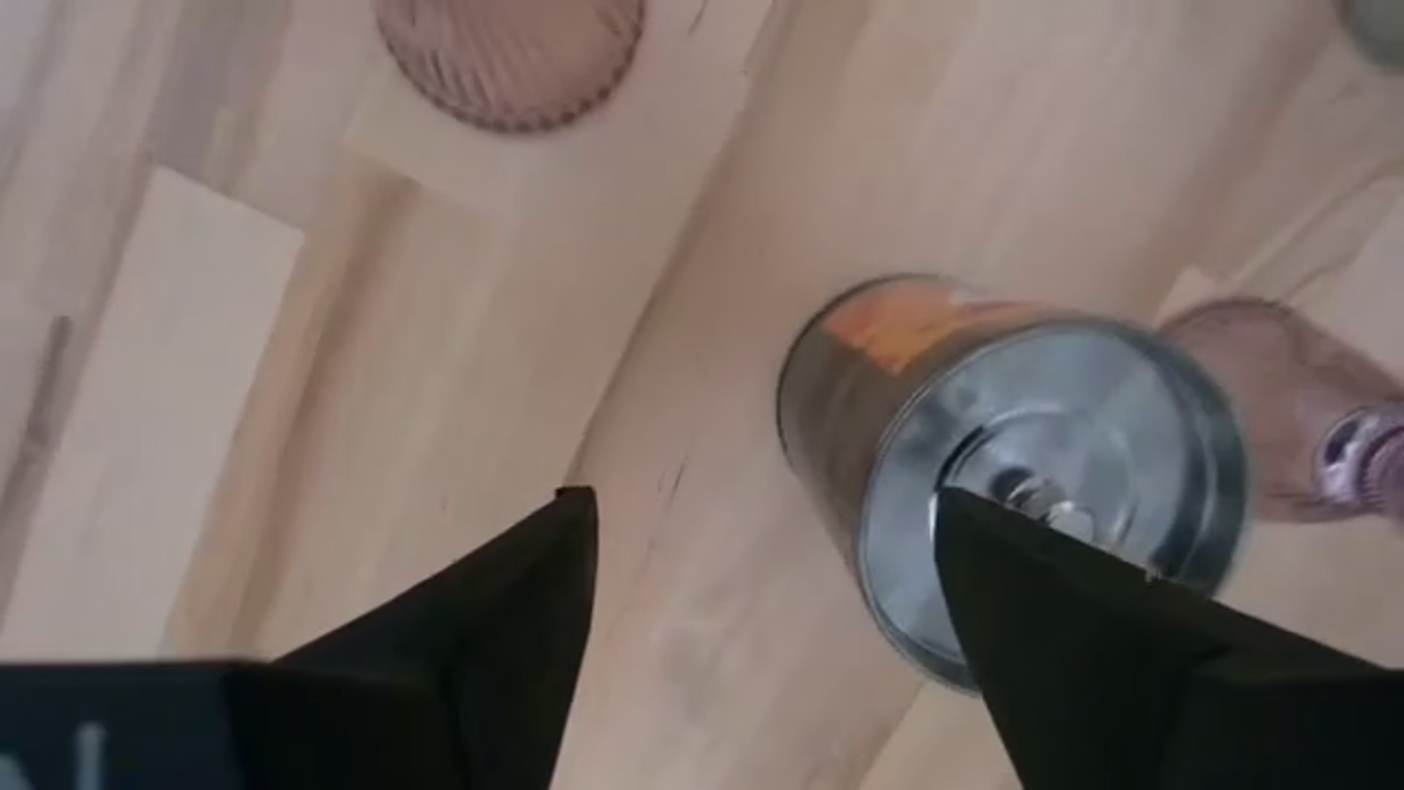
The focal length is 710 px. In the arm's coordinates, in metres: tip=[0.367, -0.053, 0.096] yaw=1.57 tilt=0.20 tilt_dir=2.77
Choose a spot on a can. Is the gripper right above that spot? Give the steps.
Can: pixel (1021, 402)
Going straight down, the gripper lands at: (718, 408)
Gap right in the picture ~ 0.048 m
Gap up in the picture ~ 0.015 m
Picture right, in the arm's axes = (cos(yaw), sin(yaw)) = (cos(1.57), sin(1.57)) = (0.001, 1.000)
Picture up, in the arm's axes = (-sin(yaw), cos(yaw)) = (-1.000, 0.001)
Move = gap right * picture right + gap up * picture up = 0.048 * (0.001, 1.000) + 0.015 * (-1.000, 0.001) = (-0.015, 0.048) m
New position = tip + move = (0.367, -0.053) + (-0.015, 0.048) = (0.352, -0.005) m
Distance to move = sqrt((-0.015)**2 + 0.048**2) = 0.050 m
Lined up (within 0.02 m)? 0.050 >= 0.02, so no
